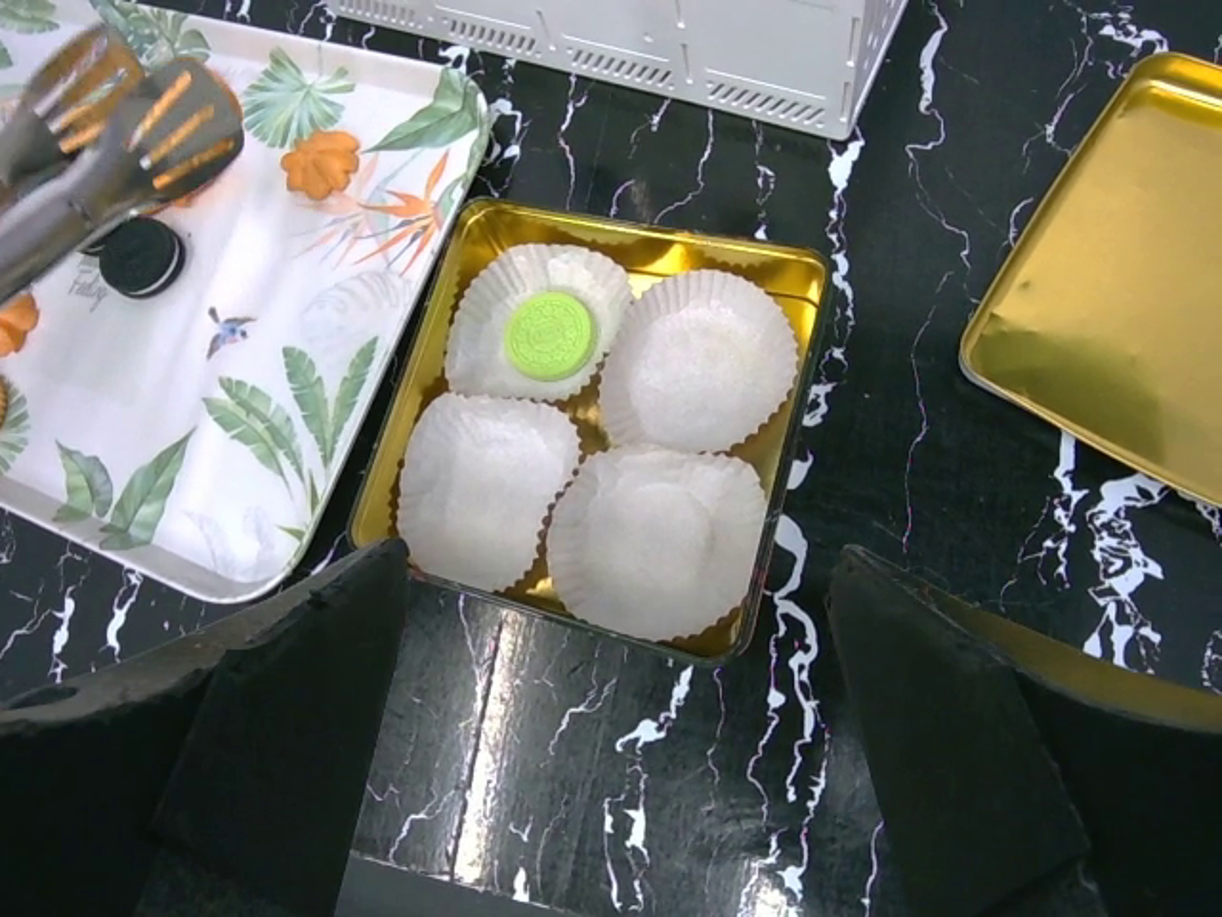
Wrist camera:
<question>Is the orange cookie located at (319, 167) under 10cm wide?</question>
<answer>yep</answer>
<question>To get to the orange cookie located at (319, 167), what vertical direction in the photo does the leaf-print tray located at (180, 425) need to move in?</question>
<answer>up</answer>
